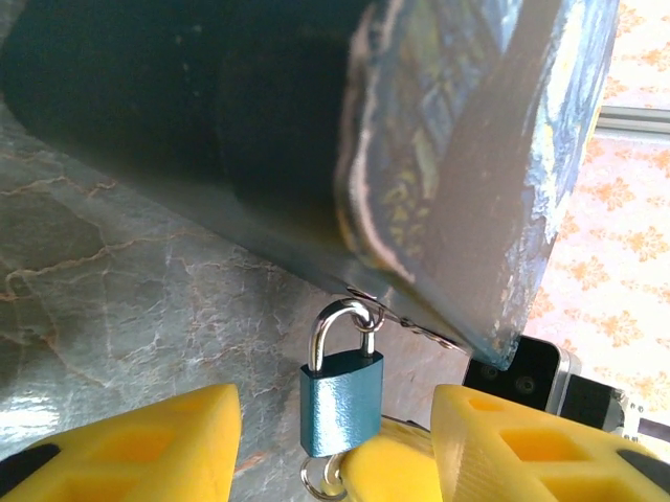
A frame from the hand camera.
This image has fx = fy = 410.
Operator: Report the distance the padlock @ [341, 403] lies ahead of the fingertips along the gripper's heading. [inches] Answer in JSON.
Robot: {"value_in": 0.4}
